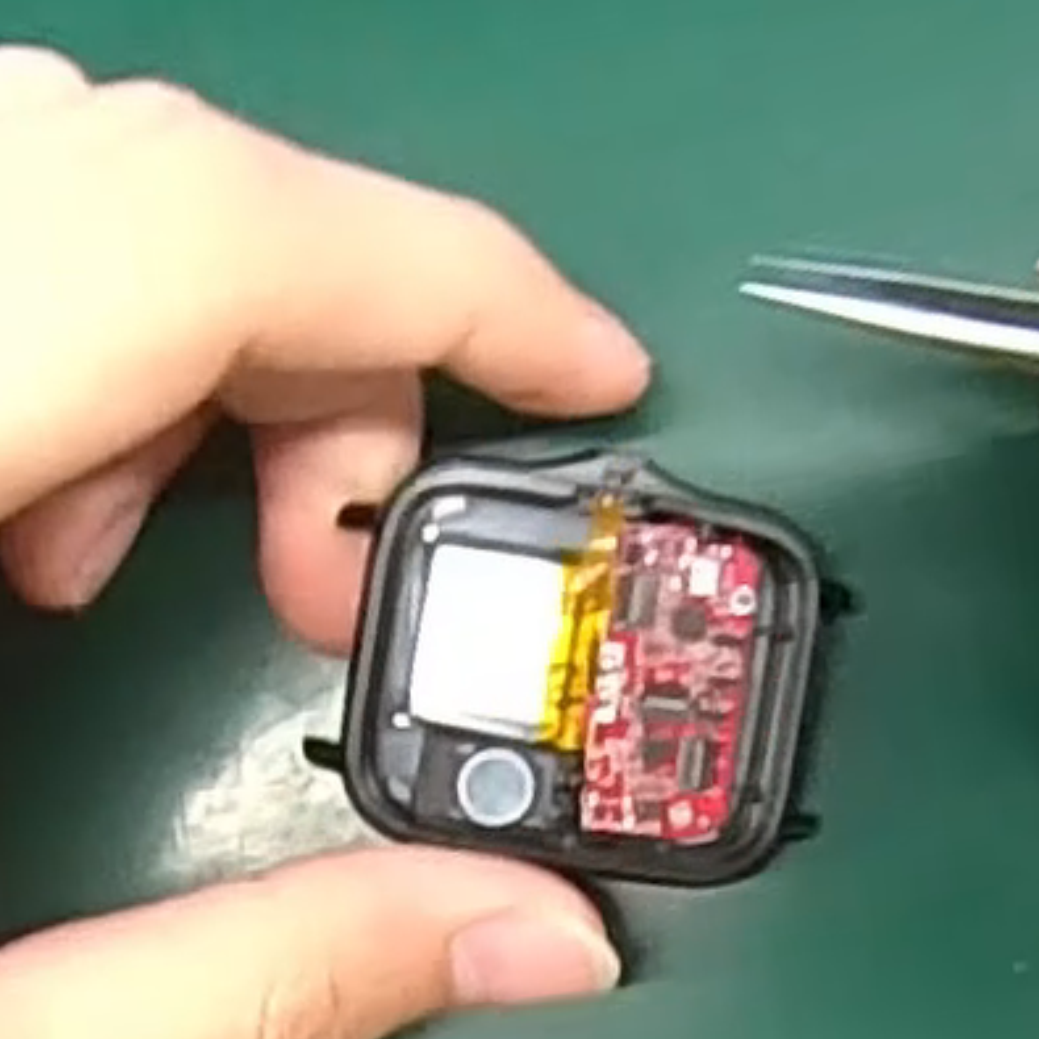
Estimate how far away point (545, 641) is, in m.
0.168
